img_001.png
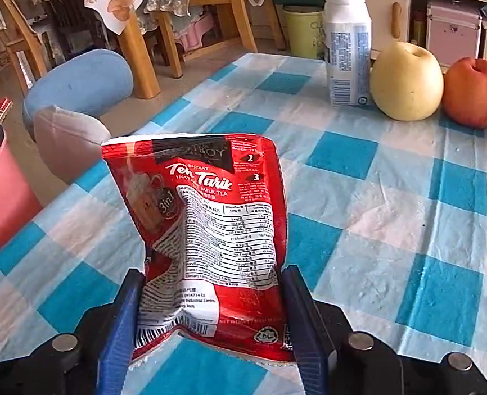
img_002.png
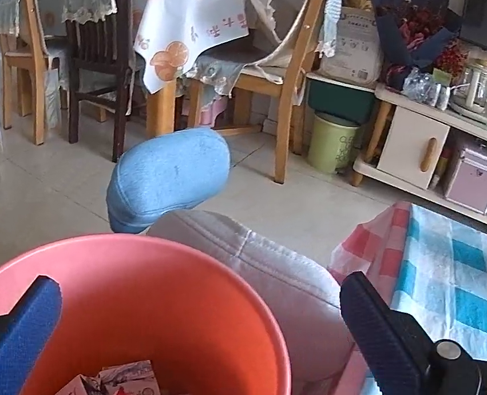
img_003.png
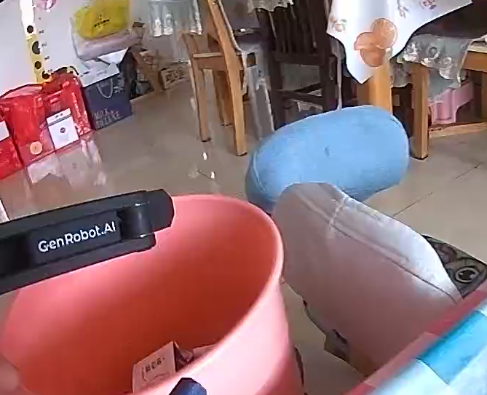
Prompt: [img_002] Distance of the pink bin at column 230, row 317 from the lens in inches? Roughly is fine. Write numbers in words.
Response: ten inches

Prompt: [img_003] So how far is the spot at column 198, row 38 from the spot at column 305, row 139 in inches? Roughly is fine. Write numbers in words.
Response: fifty-seven inches

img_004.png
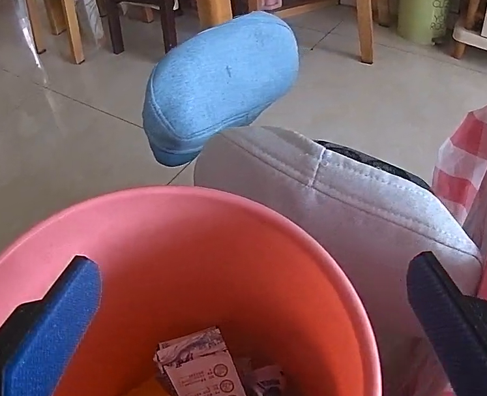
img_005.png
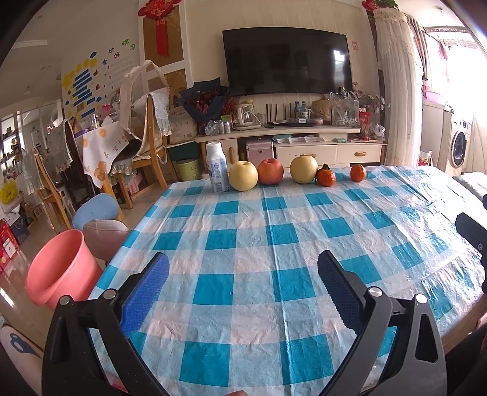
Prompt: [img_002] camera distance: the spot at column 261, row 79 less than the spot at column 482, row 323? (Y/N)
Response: N

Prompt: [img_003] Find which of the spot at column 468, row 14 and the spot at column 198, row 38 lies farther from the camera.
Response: the spot at column 198, row 38

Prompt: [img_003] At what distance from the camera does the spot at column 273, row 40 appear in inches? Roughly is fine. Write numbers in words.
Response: sixty-two inches

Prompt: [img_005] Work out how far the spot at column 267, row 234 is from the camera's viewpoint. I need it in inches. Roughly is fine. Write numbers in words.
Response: thirteen inches

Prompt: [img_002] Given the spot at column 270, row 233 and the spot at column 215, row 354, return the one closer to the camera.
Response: the spot at column 215, row 354

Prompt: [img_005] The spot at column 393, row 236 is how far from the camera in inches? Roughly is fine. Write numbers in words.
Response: eleven inches

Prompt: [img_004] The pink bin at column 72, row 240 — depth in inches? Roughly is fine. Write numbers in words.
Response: nine inches

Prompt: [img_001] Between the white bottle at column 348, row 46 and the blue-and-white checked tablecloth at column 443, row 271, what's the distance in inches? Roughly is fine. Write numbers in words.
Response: nine inches

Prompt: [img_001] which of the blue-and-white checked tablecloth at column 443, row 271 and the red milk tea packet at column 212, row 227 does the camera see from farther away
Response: the blue-and-white checked tablecloth

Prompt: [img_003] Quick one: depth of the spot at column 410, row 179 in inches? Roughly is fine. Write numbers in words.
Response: fifty-four inches

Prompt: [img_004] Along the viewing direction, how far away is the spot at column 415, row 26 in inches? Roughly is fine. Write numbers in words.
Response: fifty-one inches

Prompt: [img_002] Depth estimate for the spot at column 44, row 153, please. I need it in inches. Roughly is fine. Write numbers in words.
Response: fifty-four inches

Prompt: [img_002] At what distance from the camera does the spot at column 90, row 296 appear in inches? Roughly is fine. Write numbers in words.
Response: ten inches

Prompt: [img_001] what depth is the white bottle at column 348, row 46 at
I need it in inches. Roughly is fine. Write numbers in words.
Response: twelve inches

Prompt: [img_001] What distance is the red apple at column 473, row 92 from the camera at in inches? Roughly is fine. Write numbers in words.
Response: eleven inches

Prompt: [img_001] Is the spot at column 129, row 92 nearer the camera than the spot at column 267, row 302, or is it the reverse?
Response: the spot at column 267, row 302

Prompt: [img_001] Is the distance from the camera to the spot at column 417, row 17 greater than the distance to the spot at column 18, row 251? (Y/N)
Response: Y

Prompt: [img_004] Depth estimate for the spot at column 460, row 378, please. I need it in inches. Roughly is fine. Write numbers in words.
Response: three inches

